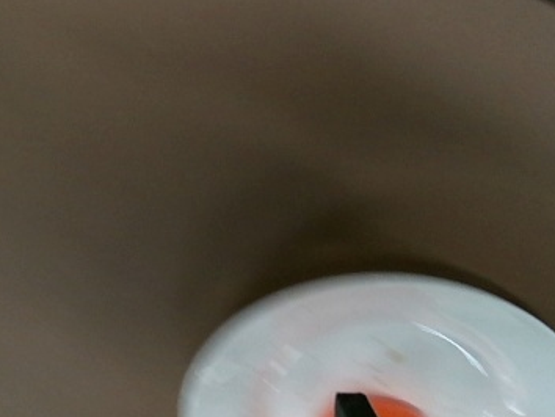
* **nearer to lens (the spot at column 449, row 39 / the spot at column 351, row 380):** The spot at column 449, row 39
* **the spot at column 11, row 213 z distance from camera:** 331 mm
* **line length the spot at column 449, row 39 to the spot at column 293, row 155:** 89 mm
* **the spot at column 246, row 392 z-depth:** 365 mm
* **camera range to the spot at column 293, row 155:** 310 mm
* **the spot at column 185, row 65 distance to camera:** 288 mm
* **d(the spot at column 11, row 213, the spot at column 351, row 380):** 218 mm
